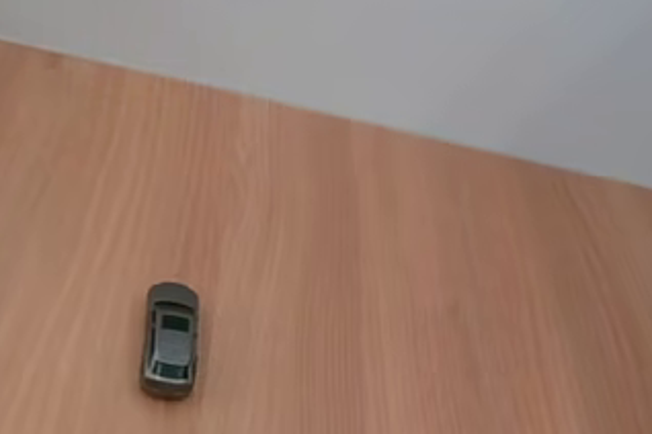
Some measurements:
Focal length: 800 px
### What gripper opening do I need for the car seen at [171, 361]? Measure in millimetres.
24 mm

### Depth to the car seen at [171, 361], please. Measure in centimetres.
37.4 cm

